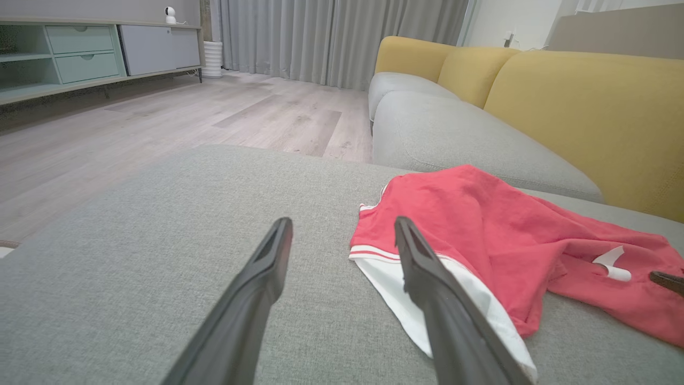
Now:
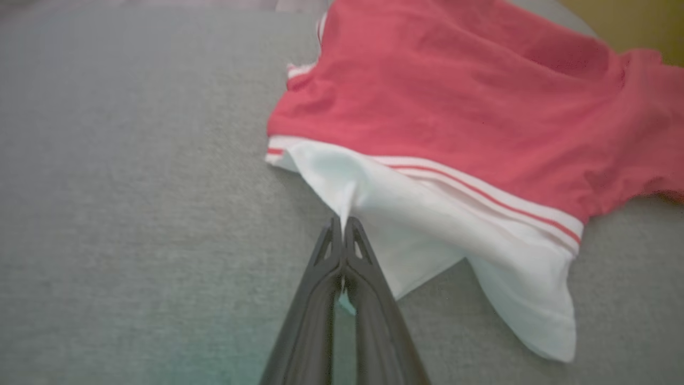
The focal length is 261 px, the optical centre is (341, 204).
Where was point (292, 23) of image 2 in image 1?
[356, 175]
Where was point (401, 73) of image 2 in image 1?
[426, 218]
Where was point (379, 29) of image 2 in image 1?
[414, 194]
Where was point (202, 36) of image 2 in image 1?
[305, 179]
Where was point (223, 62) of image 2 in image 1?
[320, 198]
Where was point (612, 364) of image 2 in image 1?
out of view
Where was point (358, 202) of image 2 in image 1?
hidden
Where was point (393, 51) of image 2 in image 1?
[422, 206]
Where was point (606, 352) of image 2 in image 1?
out of view
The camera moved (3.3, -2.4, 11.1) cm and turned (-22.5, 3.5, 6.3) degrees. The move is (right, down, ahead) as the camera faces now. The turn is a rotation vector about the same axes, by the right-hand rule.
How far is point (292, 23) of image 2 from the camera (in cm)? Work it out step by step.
Same point in image 1: (356, 175)
Lens distortion: small
Without the rotation = (356, 175) rotated by (22.5, -3.5, -6.3) degrees = (331, 60)
Disparity in x = 331 - 292 = 39 px
Pixels from centre = 331 - 341 = -10 px
Depth = (focal length · move right - pixels from centre · move ahead) / disparity = (261 · 3.3 - (-10) · 11.1) / 39 = (861.3 - (-111)) / 39 = 972.3 / 39 = 24.9 cm
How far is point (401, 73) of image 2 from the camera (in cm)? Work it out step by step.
Same point in image 1: (426, 218)
Lens distortion: small
Without the rotation = (426, 218) rotated by (22.5, -3.5, -6.3) degrees = (409, 104)
Disparity in y = 104 - 73 = 31 px
Pixels from centre = 104 - 204 = -100 px
Depth = (focal length · move down - pixels from centre · move ahead) / disparity = (261 · (-2.4) - (-100) · 11.1) / 31 = (-626.4 - (-1110)) / 31 = 483.6 / 31 = 15.6 cm
